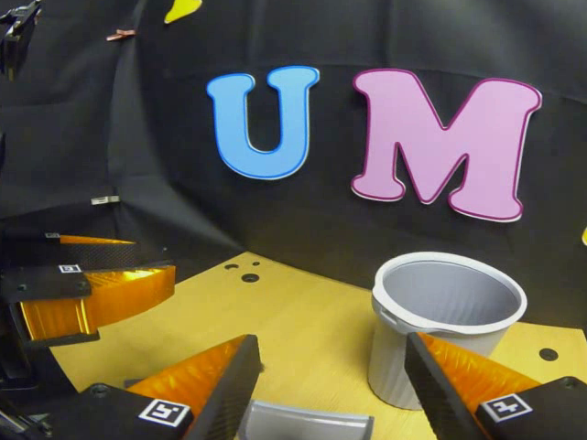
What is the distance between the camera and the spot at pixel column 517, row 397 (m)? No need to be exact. About 0.06 metres.
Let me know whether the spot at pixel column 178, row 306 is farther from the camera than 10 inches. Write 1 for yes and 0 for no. 1
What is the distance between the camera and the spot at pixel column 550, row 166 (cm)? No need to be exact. I'd estimate 38 centimetres.
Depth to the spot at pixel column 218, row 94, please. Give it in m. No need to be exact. I'd estimate 0.71 metres.
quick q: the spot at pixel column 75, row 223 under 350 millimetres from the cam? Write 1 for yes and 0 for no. 0
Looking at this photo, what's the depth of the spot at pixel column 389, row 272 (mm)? It's about 420 millimetres away.
